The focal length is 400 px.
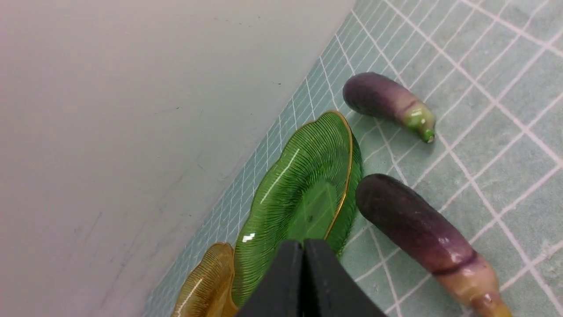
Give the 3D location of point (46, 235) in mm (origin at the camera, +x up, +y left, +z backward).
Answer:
(-171, 599, -987)

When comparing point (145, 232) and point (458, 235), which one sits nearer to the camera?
point (458, 235)

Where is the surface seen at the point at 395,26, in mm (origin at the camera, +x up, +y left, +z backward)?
(185, -140, -533)

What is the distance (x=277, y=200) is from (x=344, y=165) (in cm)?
13.2

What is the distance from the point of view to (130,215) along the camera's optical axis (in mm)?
980

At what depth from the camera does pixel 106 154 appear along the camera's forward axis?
87.9 cm

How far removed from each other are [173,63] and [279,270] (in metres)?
0.755

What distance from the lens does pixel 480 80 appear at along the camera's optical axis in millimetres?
334

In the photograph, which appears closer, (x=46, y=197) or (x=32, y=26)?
(x=32, y=26)

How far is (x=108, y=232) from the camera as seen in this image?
1003mm

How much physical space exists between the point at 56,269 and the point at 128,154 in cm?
42.5

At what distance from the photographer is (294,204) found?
21.57 inches

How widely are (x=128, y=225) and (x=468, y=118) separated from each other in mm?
883

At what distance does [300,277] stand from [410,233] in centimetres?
19.5

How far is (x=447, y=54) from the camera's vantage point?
395 mm

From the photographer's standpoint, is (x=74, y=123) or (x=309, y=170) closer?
(x=309, y=170)

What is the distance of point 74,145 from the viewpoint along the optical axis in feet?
2.822

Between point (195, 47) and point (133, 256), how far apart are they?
594 mm

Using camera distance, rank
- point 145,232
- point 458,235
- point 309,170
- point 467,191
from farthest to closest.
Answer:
1. point 145,232
2. point 309,170
3. point 467,191
4. point 458,235

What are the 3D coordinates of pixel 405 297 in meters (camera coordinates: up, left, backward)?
(-0.099, -0.087, -0.300)

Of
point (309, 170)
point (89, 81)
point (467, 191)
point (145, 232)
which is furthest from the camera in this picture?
point (145, 232)

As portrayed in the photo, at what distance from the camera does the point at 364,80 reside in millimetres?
434

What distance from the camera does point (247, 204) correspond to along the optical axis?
0.741 meters
